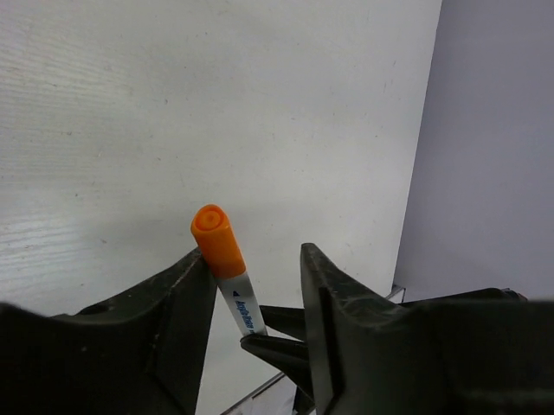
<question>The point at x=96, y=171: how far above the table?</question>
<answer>Relative to the table, the height of the point at x=96, y=171 is 0.0 in.</answer>
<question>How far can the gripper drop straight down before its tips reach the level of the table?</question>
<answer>The fingertips are 4.5 in off the table.</answer>
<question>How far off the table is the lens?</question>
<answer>The lens's height over the table is 8.1 in.</answer>
